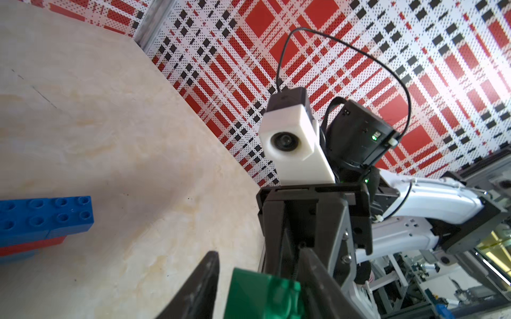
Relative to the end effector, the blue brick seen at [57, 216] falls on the left.
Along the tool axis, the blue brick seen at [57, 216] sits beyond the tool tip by 2.6 inches.
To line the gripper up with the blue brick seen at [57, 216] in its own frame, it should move 7.5 inches left and 1.4 inches down.
